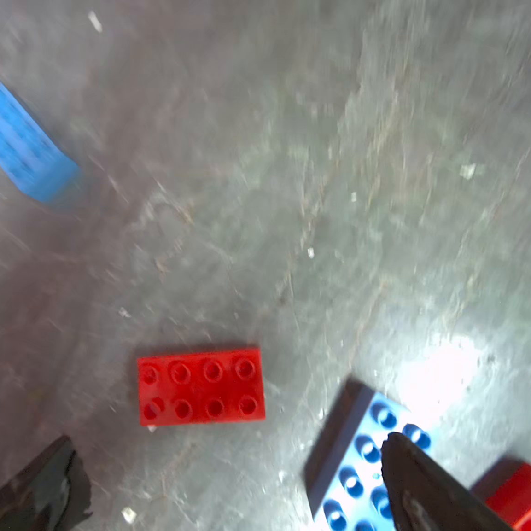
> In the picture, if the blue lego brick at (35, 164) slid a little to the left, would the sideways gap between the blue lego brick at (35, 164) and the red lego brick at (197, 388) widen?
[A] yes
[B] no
[A]
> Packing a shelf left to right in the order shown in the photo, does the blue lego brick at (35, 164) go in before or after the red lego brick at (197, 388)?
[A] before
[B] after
[A]
